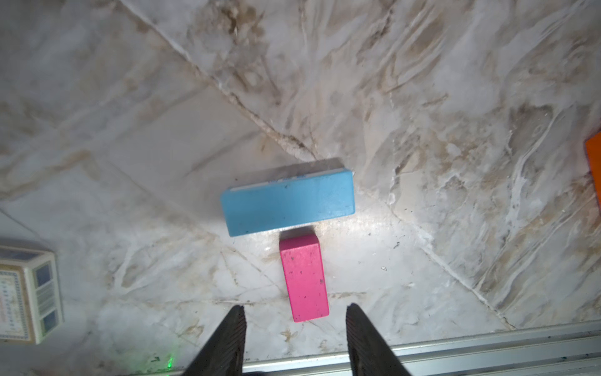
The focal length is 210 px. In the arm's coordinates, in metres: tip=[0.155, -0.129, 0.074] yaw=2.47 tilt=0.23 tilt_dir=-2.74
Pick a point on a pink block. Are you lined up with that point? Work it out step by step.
Pink block: at (299, 249)
Spot straight below the gripper: (288, 251)
Error right in the image ≈ 0.008 m
Error up in the image ≈ 0.001 m
Image right, in the arm's axes = (cos(yaw), sin(yaw)) = (cos(2.47), sin(2.47)) = (-0.783, 0.622)
Image up, in the arm's axes = (-sin(yaw), cos(yaw)) = (-0.622, -0.783)
Move = error right × image right + error up × image up = 0.008 × (-0.783, 0.622) + 0.001 × (-0.622, -0.783) = (-0.007, 0.004) m
Goal = tip + move = (0.155, -0.129) + (-0.007, 0.004) = (0.148, -0.125) m
Distance to move = √((-0.007)² + 0.004²) = 0.008 m
Lined up (within 0.02 m)? 0.008 < 0.02, so yes
